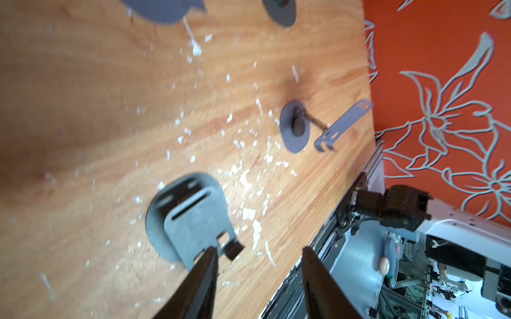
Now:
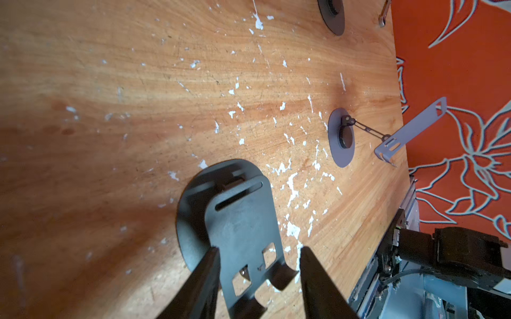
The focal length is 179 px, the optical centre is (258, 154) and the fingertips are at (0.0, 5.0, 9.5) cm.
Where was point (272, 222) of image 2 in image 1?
[223, 216]
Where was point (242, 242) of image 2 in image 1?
[198, 236]
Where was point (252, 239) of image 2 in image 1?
[206, 232]
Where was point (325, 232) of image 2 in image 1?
[280, 208]
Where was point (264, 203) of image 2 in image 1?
[214, 205]
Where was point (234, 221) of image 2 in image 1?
[189, 224]
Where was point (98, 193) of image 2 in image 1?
[84, 225]
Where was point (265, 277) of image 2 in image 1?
[220, 254]
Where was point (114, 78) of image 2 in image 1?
[73, 143]
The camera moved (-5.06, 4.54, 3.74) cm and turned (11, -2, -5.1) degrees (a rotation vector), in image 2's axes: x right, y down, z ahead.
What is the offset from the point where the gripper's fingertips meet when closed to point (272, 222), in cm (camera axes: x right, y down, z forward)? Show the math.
Match in image 1: (223, 216)
Lens distortion: small
With the camera's turn undone = (223, 216) rotated by (-11, 2, 5.1) degrees = (219, 254)
Shift in x = 219 − 272 = -53 px
Pixels from centre = 219 − 258 = -39 px
Depth = (focal length × move right − pixels from centre × move ahead) / shift = (179 × (-5.06) − (-39) × 3.74) / (-53) = (-905.74 − (-145.86)) / (-53) = -759.88 / (-53) = 14.3 cm
Right of the camera ≈ 1.1 cm
Down from the camera ≈ 5.1 cm
Offset = (right, down, depth) − fingertips = (1.1, 5.1, 14.3) − (0.0, 5.0, 9.5) = (1.1, 0.1, 4.8) cm
Between the fingers? no
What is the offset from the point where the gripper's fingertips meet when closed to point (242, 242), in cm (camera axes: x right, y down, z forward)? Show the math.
Match in image 1: (198, 236)
Lens distortion: small
With the camera's turn undone = (198, 236) rotated by (-11, 2, 5.1) degrees = (189, 274)
Shift in x = 189 − 242 = -53 px
Pixels from centre = 189 − 258 = -69 px
Depth = (focal length × move right − pixels from centre × move ahead) / shift = (179 × (-5.06) − (-69) × 3.74) / (-53) = (-905.74 − (-258.06)) / (-53) = -647.68 / (-53) = 12.2 cm
Right of the camera ≈ -1.1 cm
Down from the camera ≈ 5.6 cm
Offset = (right, down, depth) − fingertips = (-1.1, 5.6, 12.2) − (0.0, 5.0, 9.5) = (-1.1, 0.6, 2.7) cm
Between the fingers? no
